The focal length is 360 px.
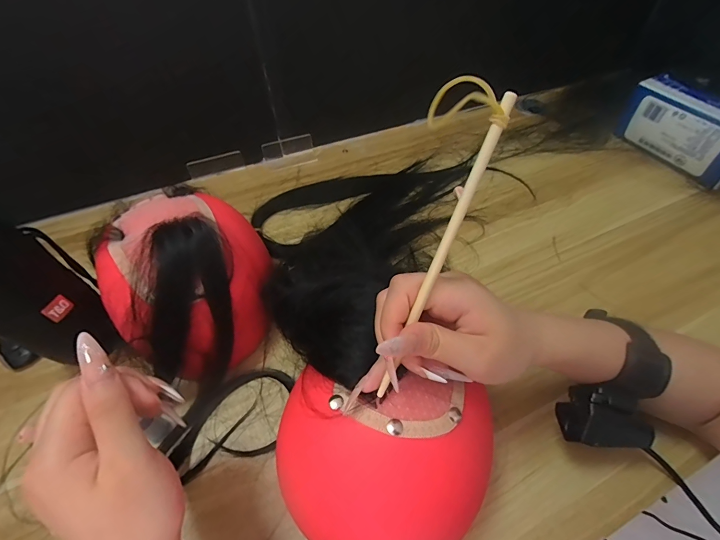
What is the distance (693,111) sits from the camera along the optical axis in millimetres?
497

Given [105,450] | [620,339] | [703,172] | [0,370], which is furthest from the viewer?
[703,172]

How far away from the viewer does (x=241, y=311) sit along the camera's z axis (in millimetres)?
344

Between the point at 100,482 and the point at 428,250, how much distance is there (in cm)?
37.8

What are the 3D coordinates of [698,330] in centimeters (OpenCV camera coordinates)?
(38.4, 6.9, 40.1)

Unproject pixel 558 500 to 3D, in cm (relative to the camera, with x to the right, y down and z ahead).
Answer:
(16.1, 18.7, 29.0)

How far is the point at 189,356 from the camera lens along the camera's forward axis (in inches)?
13.16

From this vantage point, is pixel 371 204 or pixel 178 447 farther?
pixel 371 204

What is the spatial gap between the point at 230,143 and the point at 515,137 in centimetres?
47.3

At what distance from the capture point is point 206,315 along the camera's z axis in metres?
0.322

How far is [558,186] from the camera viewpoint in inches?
21.41

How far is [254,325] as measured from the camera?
0.358m

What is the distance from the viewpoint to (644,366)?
10.24 inches

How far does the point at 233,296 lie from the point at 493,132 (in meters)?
0.260

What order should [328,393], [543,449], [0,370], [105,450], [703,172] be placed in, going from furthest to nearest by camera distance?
1. [703,172]
2. [0,370]
3. [543,449]
4. [328,393]
5. [105,450]

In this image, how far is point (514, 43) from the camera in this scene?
2.308ft

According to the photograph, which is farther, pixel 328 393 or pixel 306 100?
pixel 306 100

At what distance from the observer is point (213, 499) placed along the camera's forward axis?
11.97 inches

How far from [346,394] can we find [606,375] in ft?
0.636

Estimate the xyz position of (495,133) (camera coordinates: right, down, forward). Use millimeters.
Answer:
(65, -65, 172)

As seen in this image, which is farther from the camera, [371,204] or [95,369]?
[371,204]

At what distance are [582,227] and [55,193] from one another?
0.753 metres

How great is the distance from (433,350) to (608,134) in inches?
25.60
